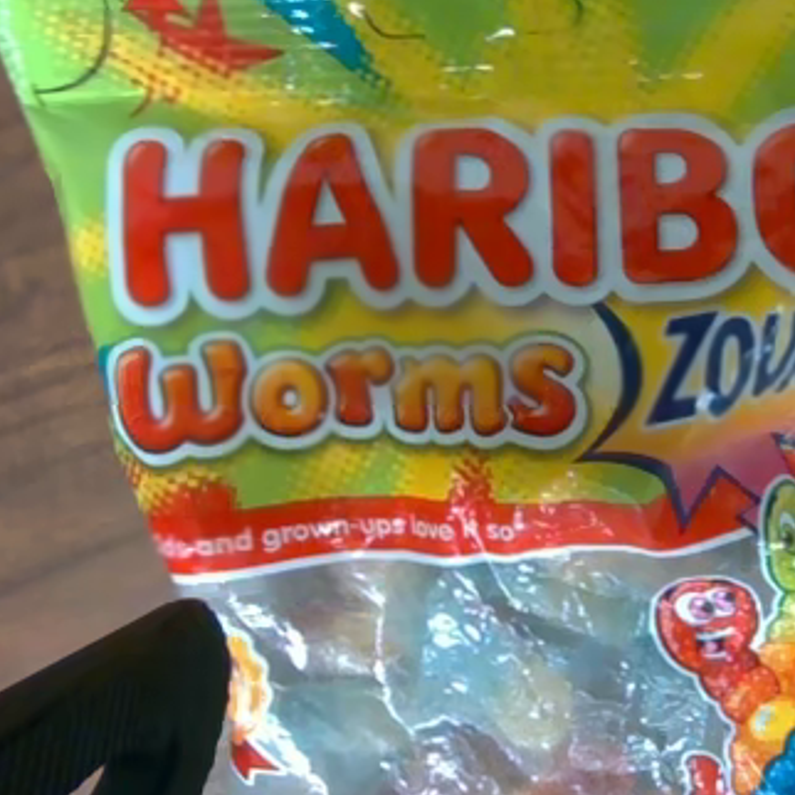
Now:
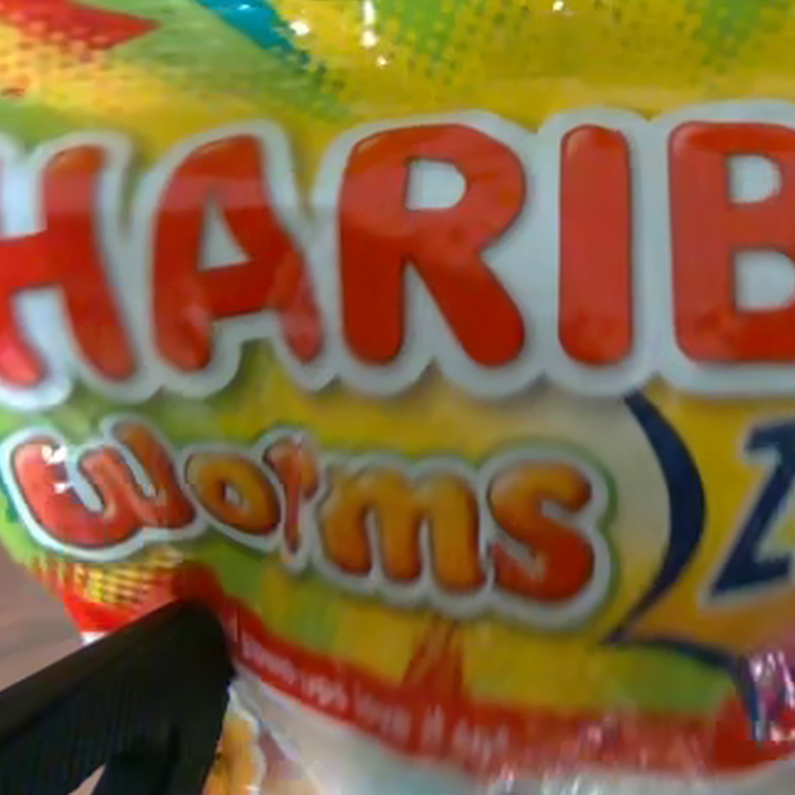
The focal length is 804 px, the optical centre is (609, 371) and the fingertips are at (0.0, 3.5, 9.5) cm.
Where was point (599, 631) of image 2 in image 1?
[578, 451]
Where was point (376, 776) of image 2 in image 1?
[418, 585]
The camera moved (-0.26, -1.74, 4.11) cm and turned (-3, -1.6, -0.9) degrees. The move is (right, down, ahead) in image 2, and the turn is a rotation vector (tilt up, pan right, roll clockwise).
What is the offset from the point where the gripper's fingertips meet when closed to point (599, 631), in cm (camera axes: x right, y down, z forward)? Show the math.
Same point in image 1: (578, 451)
Lens distortion: small
Corrected for the turn = (578, 451) rotated by (3, 1.6, 0.9) degrees = (600, 408)
Disparity in y = 408 - 631 = -223 px
Pixels from centre = 408 - 371 = 37 px
Depth = (focal length · move down - pixels from centre · move ahead) / disparity = (804 · (-1.74) - 37 · 4.11) / (-223) = (-1398.96 - 152.07) / (-223) = -1551.03 / (-223) = 7.0 cm
Right of the camera = (x - centre x) · depth / focal length = (599 - 609) · 7.0 / 804 = -0.1 cm
Down from the camera = (y - centre y) · depth / focal length = (631 - 371) · 7.0 / 804 = 2.3 cm
Offset = (right, down, depth) - fingertips = (-0.1, 2.3, 7.0) - (0.0, 3.5, 9.5) = (-0.1, -1.2, -2.5) cm
If I closed now, would that point be between the fingertips? no
